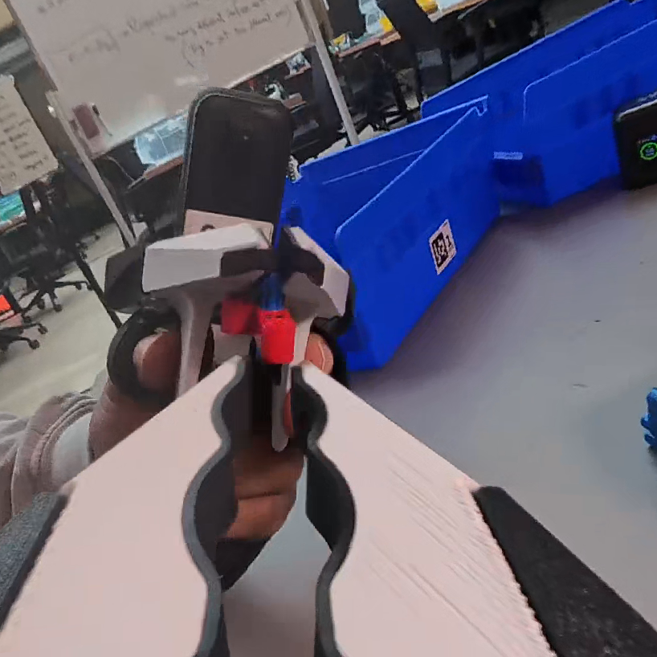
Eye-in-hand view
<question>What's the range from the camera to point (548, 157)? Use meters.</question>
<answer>The estimated depth of point (548, 157) from the camera is 0.587 m.</answer>
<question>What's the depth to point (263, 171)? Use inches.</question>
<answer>Point (263, 171) lies at roughly 11.4 in from the camera.</answer>
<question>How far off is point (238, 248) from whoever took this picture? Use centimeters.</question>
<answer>In this image, the depth of point (238, 248) is roughly 15.2 cm.</answer>
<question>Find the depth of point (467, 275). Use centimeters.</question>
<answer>From the viewpoint of this photo, point (467, 275) is 54.5 cm away.</answer>
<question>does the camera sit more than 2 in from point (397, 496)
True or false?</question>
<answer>true</answer>
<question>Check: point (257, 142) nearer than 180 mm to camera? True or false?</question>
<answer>false</answer>
